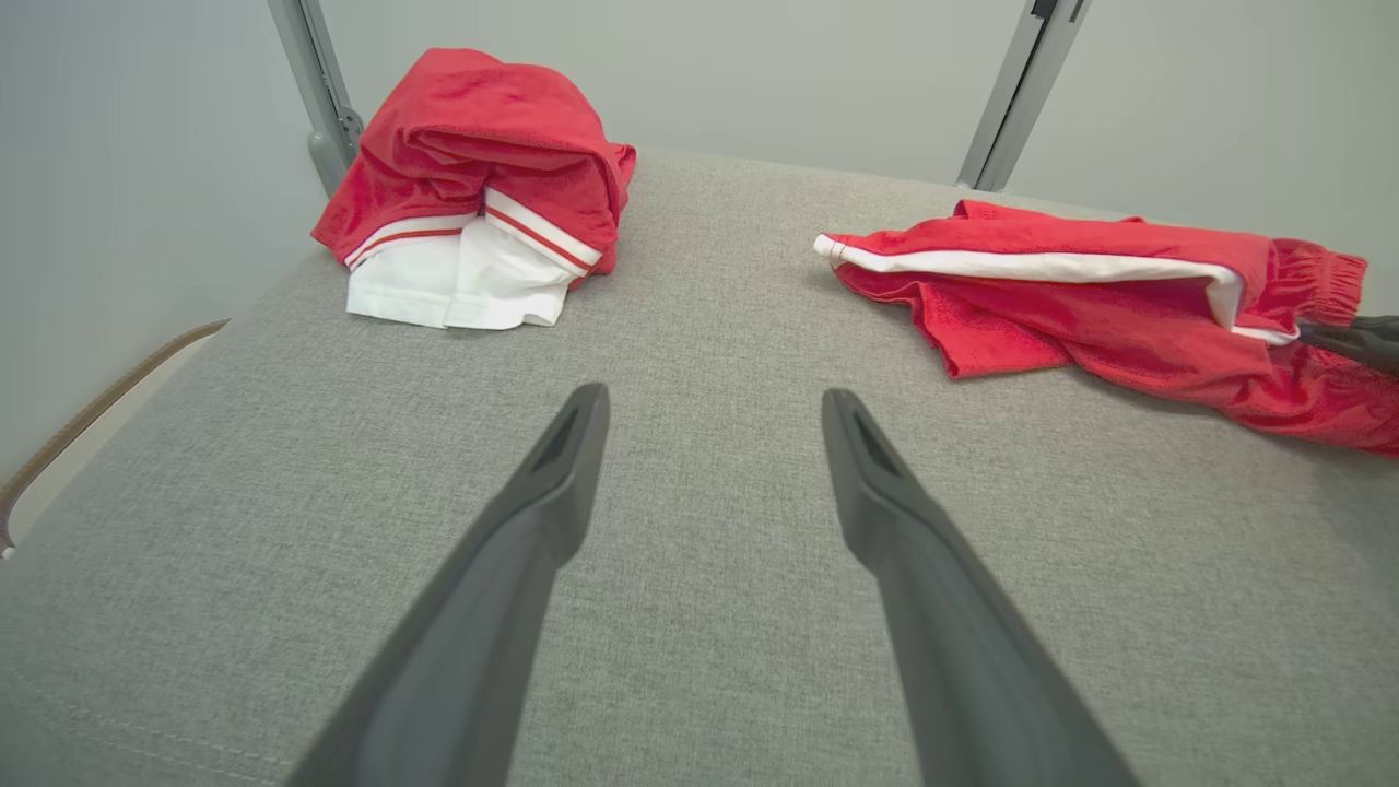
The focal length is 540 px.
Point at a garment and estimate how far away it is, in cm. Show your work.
Pixel: (1159, 304)
Opposite edges: (1102, 377), (1130, 218)
Apparent size = √((1130 − 1102)² + (377 − 218)²) = 161 px
True size ≈ 8.2 cm
Depth = focal length × true size / apparent size = 540 × 8.2 / 161 = 27.5 cm
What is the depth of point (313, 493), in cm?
21.6
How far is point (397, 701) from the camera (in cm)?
5.4
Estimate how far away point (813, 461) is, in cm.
23.9
